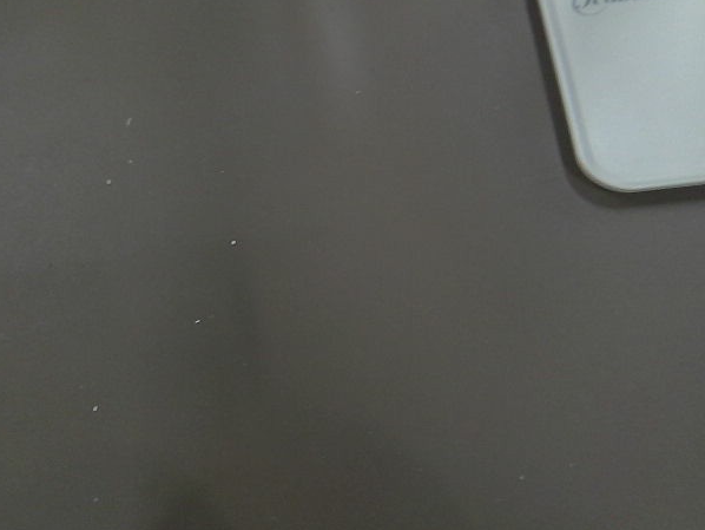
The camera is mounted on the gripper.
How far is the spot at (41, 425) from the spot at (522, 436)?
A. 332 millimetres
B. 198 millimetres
A
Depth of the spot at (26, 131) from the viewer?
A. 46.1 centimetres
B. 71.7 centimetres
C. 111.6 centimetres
A
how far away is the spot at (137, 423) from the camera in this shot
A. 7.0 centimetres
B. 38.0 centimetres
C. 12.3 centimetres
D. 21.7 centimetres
B
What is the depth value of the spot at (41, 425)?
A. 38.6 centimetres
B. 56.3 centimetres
A
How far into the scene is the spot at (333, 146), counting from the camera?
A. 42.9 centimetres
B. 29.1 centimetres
A
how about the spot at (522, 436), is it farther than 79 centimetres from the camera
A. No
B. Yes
A
